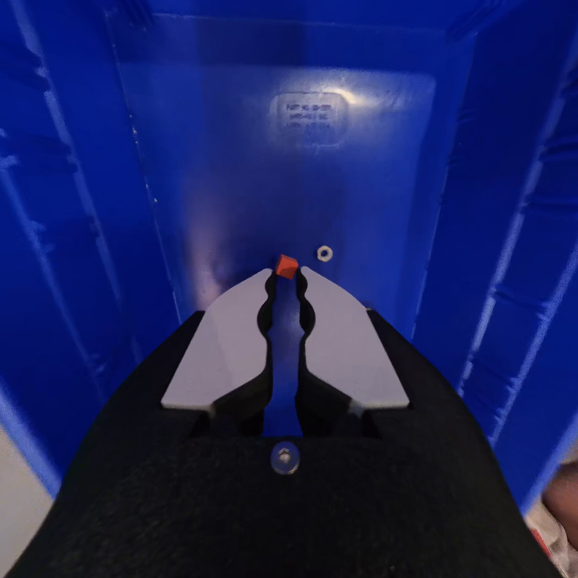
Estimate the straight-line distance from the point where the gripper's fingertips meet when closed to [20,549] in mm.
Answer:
378

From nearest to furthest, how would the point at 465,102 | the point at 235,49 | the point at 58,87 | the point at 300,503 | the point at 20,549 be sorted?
1. the point at 300,503
2. the point at 58,87
3. the point at 235,49
4. the point at 465,102
5. the point at 20,549

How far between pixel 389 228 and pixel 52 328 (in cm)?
17.8

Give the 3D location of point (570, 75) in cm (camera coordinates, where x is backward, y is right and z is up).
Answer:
(-9.8, 11.4, 8.7)

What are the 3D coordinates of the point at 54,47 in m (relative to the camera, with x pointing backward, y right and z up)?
(-0.080, -0.077, 0.079)

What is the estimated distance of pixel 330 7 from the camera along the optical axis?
11.0 cm

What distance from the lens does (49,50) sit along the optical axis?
7.7 centimetres

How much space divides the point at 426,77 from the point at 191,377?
18.9 centimetres

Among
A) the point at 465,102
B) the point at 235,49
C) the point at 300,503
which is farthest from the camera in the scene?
the point at 465,102

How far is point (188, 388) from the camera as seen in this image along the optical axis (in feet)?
0.218

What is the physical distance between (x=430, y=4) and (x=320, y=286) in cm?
13.8

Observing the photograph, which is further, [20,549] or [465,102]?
[20,549]

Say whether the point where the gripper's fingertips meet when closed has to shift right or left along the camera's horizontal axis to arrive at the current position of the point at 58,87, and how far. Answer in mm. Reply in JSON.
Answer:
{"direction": "left", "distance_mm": 75}

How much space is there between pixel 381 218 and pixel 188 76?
132mm

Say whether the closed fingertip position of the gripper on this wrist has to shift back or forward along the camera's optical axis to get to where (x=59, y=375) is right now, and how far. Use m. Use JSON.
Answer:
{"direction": "back", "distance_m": 0.066}

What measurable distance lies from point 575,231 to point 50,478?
8.35 inches

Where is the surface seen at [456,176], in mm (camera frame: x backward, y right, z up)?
(-151, 104, 70)

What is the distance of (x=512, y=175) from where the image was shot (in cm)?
12.2

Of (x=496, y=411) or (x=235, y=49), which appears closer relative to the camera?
(x=235, y=49)

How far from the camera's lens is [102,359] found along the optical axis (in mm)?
95

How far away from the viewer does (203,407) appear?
0.062 m

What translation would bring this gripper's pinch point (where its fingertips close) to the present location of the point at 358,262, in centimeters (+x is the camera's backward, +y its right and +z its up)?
(-3.0, 5.1, 0.9)

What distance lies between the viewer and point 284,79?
126 millimetres

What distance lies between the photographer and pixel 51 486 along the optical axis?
0.245 feet

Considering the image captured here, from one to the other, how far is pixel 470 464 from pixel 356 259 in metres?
0.134

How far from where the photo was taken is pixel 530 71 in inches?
4.33

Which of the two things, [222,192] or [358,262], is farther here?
[358,262]
